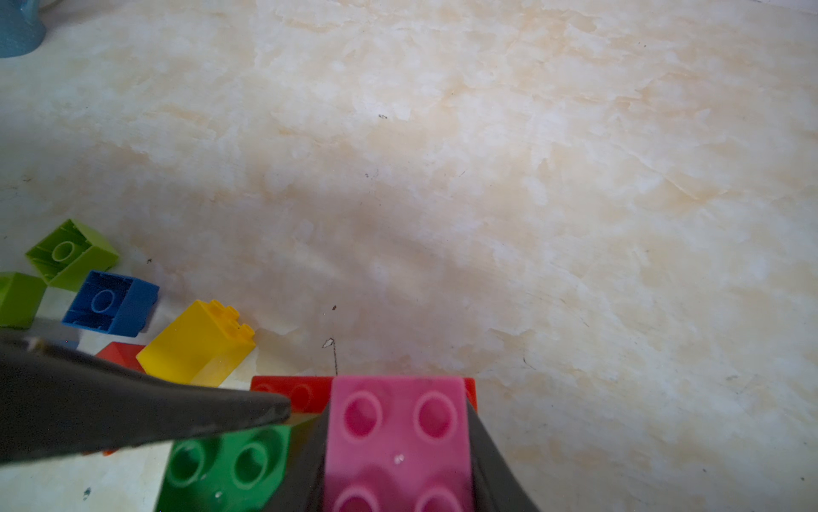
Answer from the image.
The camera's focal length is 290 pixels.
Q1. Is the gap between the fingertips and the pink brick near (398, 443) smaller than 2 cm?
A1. No.

